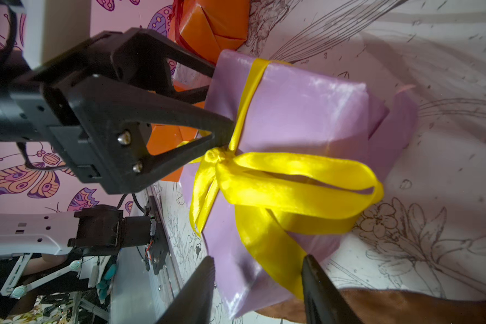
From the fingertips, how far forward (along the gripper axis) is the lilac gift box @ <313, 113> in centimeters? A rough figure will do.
2
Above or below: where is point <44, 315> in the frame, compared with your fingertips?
Below.
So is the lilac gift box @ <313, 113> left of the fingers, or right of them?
right
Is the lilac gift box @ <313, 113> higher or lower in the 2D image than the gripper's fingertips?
Higher.
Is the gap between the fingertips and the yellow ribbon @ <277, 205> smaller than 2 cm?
No.
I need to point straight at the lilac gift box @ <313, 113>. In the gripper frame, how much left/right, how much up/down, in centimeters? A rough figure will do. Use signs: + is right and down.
3, -7
